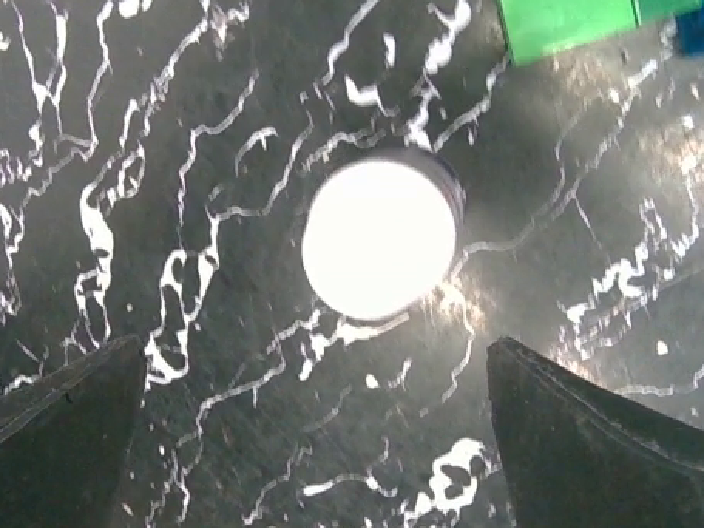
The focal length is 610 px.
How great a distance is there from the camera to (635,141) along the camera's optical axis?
23.7cm

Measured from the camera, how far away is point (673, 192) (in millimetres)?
240

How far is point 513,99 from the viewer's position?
0.796 feet

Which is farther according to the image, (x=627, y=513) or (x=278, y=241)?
(x=278, y=241)

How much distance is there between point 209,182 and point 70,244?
3.52 inches

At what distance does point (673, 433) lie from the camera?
0.089m

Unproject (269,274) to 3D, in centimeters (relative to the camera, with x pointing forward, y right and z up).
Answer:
(28.8, -4.0, -0.5)

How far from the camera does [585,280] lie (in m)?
0.256

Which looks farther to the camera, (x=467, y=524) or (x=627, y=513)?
(x=467, y=524)

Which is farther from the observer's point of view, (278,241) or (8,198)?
(8,198)

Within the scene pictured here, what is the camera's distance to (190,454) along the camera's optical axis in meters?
0.331

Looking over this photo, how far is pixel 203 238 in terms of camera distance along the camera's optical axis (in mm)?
291

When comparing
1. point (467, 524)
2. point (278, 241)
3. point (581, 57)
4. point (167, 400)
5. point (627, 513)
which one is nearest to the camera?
point (627, 513)

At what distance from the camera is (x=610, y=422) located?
94mm

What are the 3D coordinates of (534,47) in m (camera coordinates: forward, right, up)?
(0.206, 0.061, 0.072)

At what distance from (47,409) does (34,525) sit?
0.058 ft

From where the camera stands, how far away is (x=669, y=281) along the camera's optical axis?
25.0cm

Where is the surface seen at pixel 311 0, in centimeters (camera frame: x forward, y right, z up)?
(24.8, -1.7, 10.8)

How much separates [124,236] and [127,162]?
0.038m

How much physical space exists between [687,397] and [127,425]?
23.2cm

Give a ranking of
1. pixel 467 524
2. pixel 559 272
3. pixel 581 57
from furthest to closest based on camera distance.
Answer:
pixel 467 524
pixel 559 272
pixel 581 57

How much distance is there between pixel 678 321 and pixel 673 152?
6.9 centimetres
